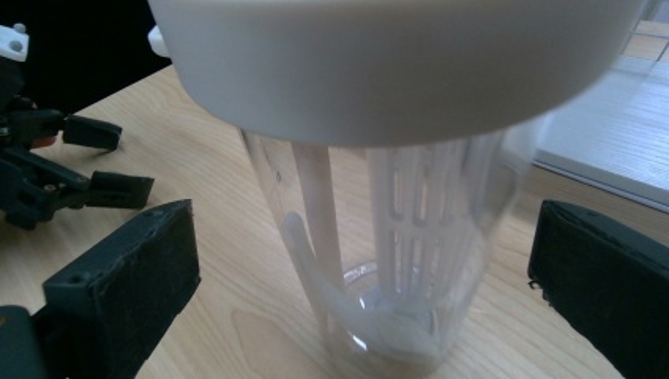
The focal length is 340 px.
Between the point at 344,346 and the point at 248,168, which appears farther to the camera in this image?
the point at 248,168

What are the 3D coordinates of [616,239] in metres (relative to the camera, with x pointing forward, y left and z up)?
(0.065, -0.054, -0.010)

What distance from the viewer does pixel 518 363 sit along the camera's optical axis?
15.4cm

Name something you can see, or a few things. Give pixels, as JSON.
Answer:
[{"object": "cup", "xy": [395, 237]}]

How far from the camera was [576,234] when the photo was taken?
0.072 metres

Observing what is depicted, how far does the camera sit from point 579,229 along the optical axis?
7.1 centimetres

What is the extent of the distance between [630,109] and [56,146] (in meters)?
0.490

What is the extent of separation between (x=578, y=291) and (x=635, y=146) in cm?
21.7

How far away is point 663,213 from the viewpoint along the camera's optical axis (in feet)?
0.638

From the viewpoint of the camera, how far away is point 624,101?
0.837 ft

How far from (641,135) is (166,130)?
1.235 feet

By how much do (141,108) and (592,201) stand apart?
39.8 cm

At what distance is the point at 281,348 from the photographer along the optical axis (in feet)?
0.563

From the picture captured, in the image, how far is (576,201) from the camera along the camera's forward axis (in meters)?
0.208

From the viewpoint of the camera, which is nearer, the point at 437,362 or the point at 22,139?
the point at 437,362

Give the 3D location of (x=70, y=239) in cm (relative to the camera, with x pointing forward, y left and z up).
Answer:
(24.3, 18.8, -3.6)

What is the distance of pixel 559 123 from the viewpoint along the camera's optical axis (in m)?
0.247

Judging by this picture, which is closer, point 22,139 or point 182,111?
point 22,139
